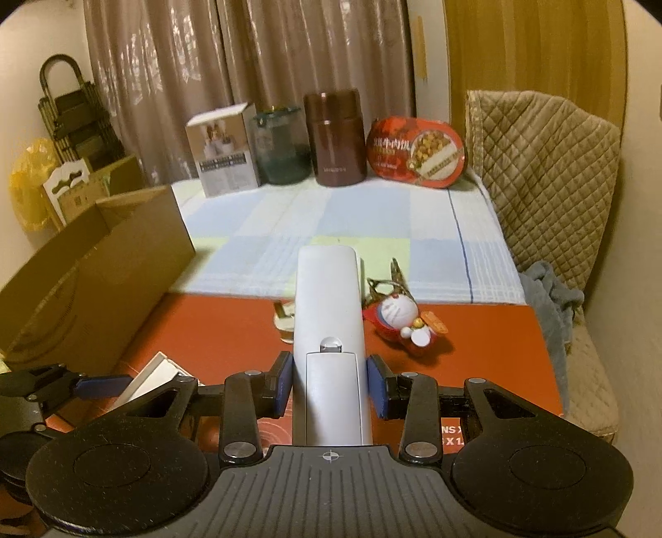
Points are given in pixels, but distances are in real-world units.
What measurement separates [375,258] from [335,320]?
27.3cm

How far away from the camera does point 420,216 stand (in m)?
0.482

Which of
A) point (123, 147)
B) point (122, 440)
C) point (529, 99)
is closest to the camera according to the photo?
point (122, 440)

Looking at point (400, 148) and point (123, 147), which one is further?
point (123, 147)

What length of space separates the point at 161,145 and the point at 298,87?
92.2 cm

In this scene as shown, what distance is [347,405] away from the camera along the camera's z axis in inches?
4.83

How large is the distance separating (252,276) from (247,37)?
141.1cm

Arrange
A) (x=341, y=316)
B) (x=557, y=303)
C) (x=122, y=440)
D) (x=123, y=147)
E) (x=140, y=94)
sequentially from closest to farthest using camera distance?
(x=122, y=440)
(x=341, y=316)
(x=557, y=303)
(x=140, y=94)
(x=123, y=147)

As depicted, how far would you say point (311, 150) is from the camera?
60.3 cm

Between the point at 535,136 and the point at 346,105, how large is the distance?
40.7 centimetres

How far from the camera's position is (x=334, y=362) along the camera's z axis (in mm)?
134

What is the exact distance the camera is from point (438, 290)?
35.0cm

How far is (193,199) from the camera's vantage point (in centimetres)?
67.6

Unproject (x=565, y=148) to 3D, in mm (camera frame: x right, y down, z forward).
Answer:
(522, -306, 490)

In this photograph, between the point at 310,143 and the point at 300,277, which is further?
the point at 310,143

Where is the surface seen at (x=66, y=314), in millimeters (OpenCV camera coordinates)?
(-284, 31, 240)

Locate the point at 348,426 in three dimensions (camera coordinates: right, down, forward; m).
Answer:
(0.007, 0.057, 0.117)

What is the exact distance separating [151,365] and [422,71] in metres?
1.048

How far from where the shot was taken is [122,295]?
327mm

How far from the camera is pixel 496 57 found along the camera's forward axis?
0.451 m

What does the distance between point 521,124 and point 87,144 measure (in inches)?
85.67

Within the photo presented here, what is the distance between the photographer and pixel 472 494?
42 millimetres

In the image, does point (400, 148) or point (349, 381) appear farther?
point (400, 148)
